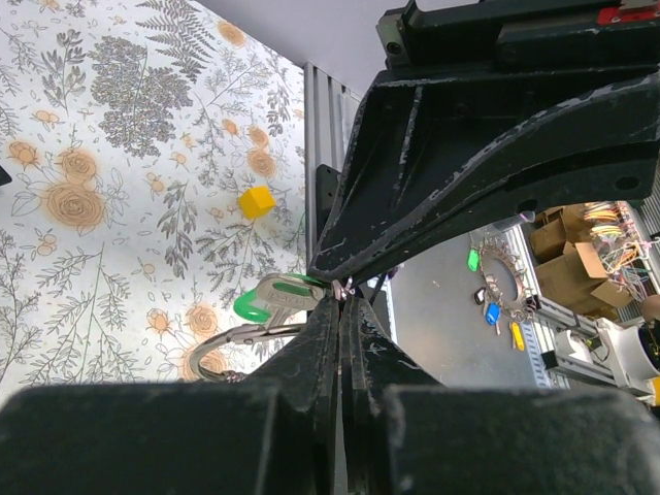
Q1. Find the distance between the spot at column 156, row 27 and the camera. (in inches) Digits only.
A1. 21.0

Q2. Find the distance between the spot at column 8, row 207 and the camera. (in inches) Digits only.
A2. 13.5

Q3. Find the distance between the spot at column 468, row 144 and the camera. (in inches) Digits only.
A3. 6.0

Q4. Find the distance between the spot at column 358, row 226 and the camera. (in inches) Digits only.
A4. 6.2

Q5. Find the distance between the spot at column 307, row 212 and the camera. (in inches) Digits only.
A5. 21.8

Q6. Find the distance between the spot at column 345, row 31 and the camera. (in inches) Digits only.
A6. 26.6

